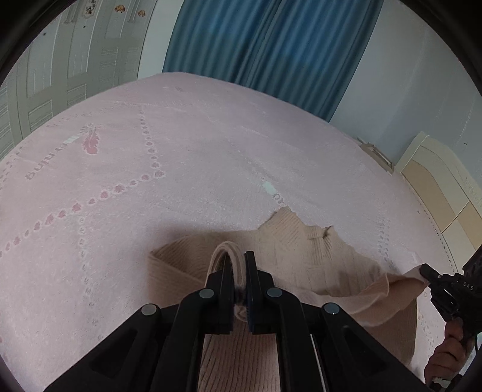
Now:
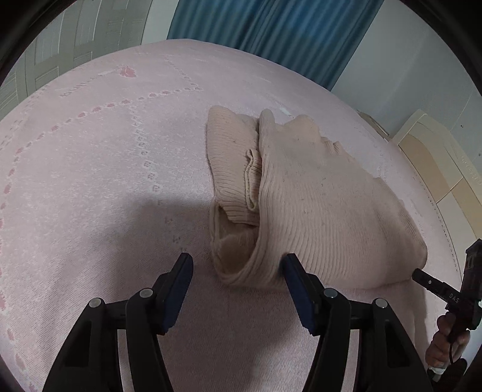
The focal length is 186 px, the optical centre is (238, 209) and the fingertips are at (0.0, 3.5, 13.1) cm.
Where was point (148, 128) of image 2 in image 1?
[94, 262]
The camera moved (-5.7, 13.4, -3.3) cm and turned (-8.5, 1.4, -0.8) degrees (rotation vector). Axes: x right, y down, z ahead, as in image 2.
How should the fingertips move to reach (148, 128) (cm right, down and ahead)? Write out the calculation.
Match in image 1: (94, 262)
Lens distortion: too large to triangulate
Depth ≈ 19.1 cm
Right of the camera ≈ -10.9 cm
Down from the camera ≈ -9.9 cm
From the fingertips = (right, down, depth) - fingertips = (-10.9, -9.9, 19.1) - (0.0, 3.5, 13.1) = (-10.9, -13.4, 6.0) cm
Between the fingers? no
